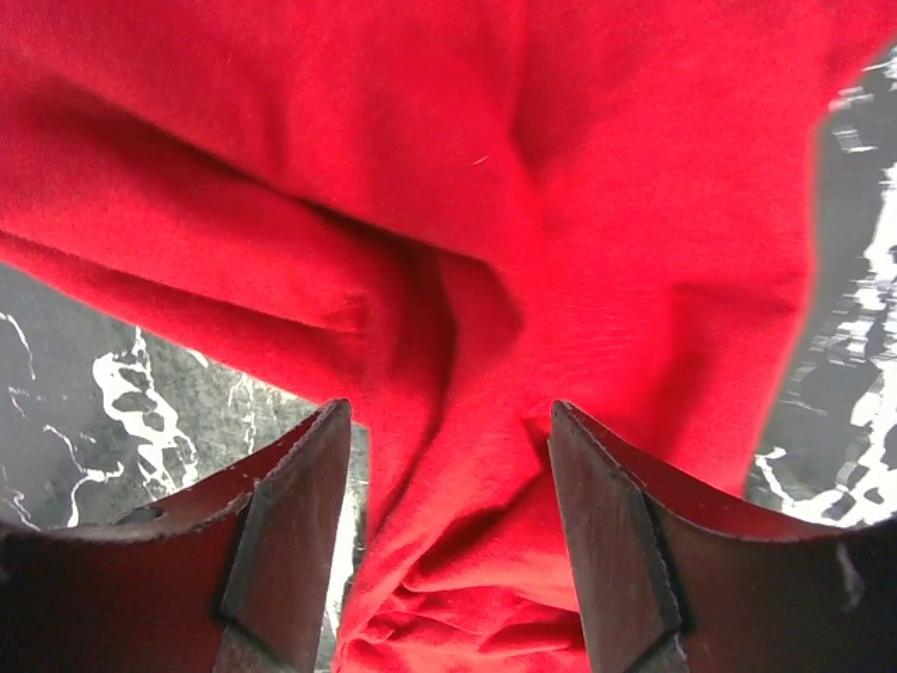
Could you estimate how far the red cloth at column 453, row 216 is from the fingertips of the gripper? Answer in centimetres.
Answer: I estimate 5.8 centimeters.
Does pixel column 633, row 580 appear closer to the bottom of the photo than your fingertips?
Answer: Yes.
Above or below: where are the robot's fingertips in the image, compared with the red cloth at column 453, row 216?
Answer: In the image, the robot's fingertips are below the red cloth at column 453, row 216.
